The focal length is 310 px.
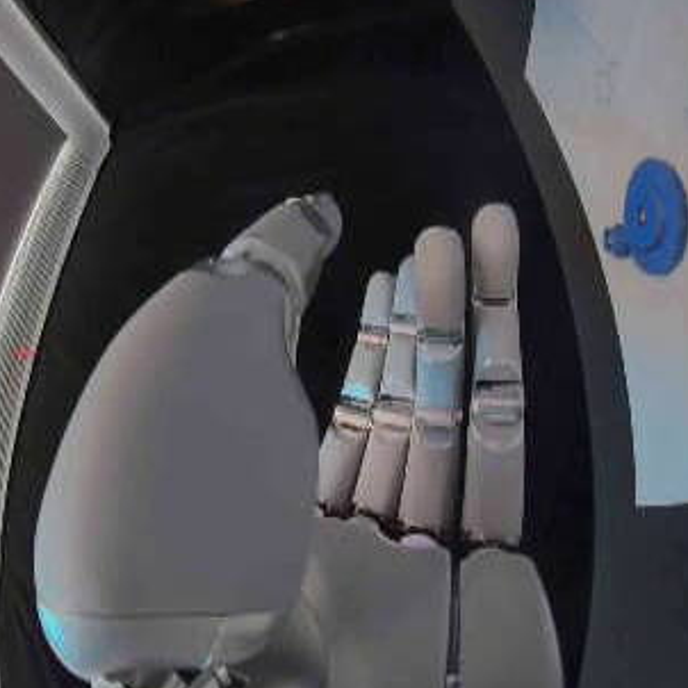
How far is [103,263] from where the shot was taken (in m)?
1.06

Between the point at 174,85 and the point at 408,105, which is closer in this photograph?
the point at 408,105

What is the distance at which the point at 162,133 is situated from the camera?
121.1 centimetres

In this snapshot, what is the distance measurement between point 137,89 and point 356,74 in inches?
51.42

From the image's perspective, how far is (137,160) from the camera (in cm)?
120.6

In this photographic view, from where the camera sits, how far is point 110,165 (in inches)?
50.28

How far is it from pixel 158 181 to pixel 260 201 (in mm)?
595

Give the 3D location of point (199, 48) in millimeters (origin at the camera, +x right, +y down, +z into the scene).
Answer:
(-675, -1212, 1166)

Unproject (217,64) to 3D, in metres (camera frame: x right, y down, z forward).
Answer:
(-0.600, -1.165, 1.245)

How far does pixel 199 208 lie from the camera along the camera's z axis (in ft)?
3.30

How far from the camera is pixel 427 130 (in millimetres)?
881

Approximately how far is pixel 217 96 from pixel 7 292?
127.3cm

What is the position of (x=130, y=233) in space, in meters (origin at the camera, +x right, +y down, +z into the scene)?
(-0.890, -0.384, 1.066)

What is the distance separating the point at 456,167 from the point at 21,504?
1970 millimetres

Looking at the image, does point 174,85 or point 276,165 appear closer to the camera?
point 276,165

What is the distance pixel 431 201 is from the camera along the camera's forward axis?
81.2 centimetres

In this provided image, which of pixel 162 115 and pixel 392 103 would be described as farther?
pixel 162 115

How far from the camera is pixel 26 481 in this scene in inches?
31.82

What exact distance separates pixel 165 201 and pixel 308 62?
0.77 m

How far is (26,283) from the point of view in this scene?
0.94 meters

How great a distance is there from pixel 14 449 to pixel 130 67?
5.702ft
